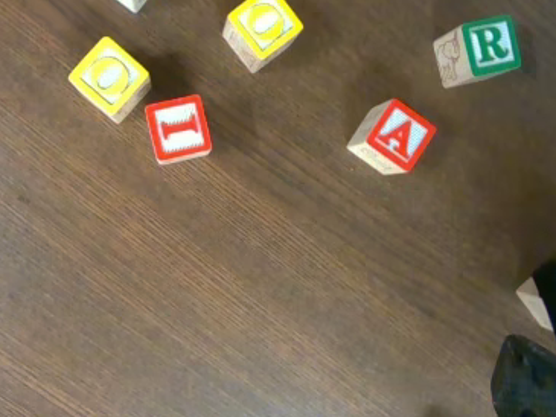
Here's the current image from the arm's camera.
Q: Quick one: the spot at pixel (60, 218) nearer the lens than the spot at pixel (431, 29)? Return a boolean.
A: True
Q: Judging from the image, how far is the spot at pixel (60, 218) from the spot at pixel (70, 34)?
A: The estimated distance from the spot at pixel (70, 34) to the spot at pixel (60, 218) is 4.2 in.
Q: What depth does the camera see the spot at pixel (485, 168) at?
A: The z-distance from the camera to the spot at pixel (485, 168) is 12.6 in.
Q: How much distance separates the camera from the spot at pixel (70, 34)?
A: The spot at pixel (70, 34) has a depth from the camera of 10.6 in.
